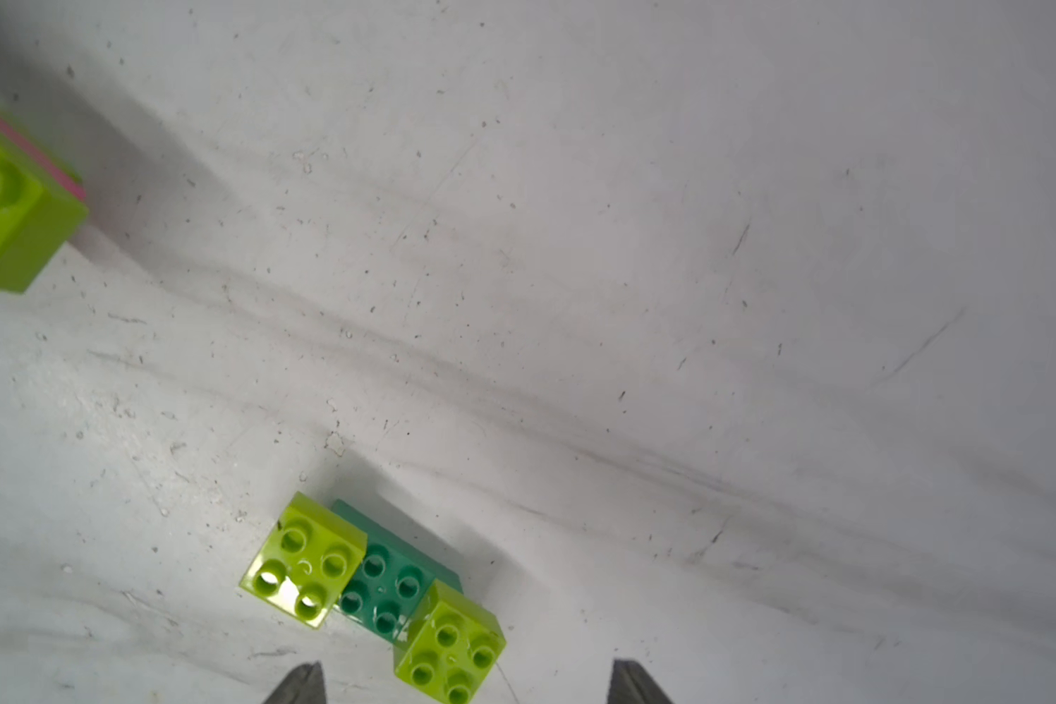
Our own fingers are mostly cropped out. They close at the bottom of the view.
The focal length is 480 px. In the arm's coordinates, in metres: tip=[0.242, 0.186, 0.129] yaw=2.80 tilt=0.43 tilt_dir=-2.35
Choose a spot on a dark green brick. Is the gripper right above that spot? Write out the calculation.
Dark green brick: pixel (388, 584)
Where the gripper would land: (419, 526)
Error right in the picture ≈ -0.013 m
Error up in the picture ≈ -0.016 m
Picture right, in the arm's axes = (cos(yaw), sin(yaw)) = (cos(2.80), sin(2.80)) = (-0.942, 0.335)
Picture up, in the arm's axes = (-sin(yaw), cos(yaw)) = (-0.335, -0.942)
Move = error right · picture right + error up · picture up = -0.013 · (-0.942, 0.335) + (-0.016) · (-0.335, -0.942) = (0.018, 0.011) m
Target = tip + move = (0.242, 0.186) + (0.018, 0.011) = (0.260, 0.197) m
Distance to move = √(0.018² + 0.011²) = 0.021 m
Lined up (within 0.02 m)? 0.021 ≥ 0.02, so no
